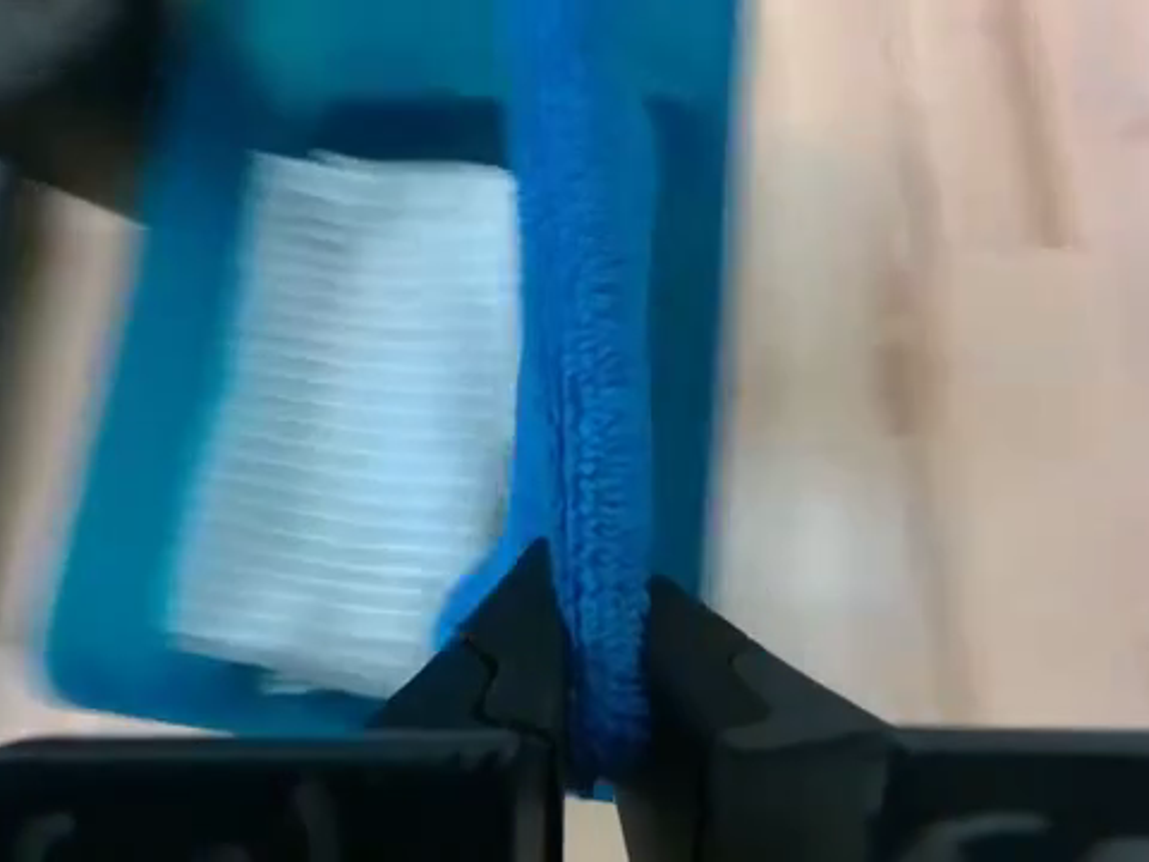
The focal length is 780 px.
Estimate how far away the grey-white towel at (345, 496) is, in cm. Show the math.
Physical size ~ 17.6 cm
Edge pixels: (308, 687), (411, 161)
Size in pixels = sqrt((411 - 308)**2 + (687 - 161)**2) = 536 px
Depth = focal length * physical size / size in pixels = 780 * 17.6 / 536 = 25.6 cm
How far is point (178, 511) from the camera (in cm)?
24.7
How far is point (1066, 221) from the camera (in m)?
0.257
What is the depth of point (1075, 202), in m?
0.258
